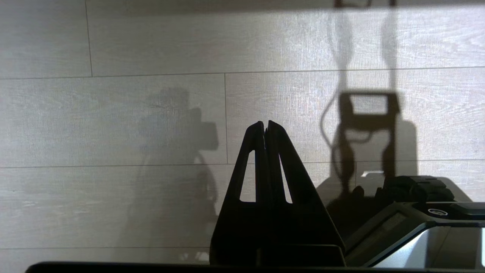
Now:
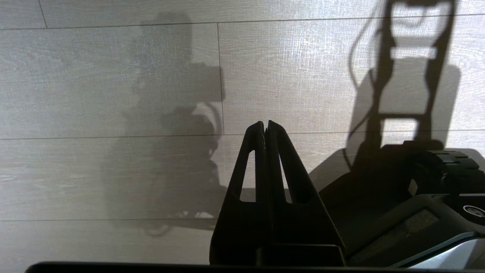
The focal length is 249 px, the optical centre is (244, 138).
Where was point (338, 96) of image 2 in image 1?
[323, 131]
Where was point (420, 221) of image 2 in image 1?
[394, 222]
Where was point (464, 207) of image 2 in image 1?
[429, 209]
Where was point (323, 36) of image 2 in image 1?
[307, 83]
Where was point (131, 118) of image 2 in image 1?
[148, 148]
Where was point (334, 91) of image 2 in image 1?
[319, 126]
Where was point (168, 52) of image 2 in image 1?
[185, 95]
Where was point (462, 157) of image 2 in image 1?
[431, 178]
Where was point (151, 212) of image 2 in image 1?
[156, 240]
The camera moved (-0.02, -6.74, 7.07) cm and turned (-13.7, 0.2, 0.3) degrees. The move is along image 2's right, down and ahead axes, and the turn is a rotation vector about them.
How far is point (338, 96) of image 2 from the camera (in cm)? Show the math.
In image 1: (323, 131)
Lens distortion: small
Without the rotation = (323, 131) rotated by (13.7, -0.2, -0.3) degrees = (325, 69)
Disparity in y = 69 - 96 = -27 px
Pixels from centre = 69 - 138 = -69 px
Depth = (focal length * move down - pixels from centre * move ahead) / disparity = (249 * (-6.74) - (-69) * 7.07) / (-27) = (-1678.26 - (-487.83)) / (-27) = -1190.43 / (-27) = 44.1 cm
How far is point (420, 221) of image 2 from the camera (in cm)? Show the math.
In image 1: (394, 222)
Lens distortion: small
Without the rotation = (394, 222) rotated by (13.7, -0.2, -0.3) degrees = (386, 159)
Disparity in y = 159 - 221 = -62 px
Pixels from centre = 159 - 138 = 21 px
Depth = (focal length * move down - pixels from centre * move ahead) / disparity = (249 * (-6.74) - 21 * 7.07) / (-62) = (-1678.26 - 148.47) / (-62) = -1826.73 / (-62) = 29.5 cm
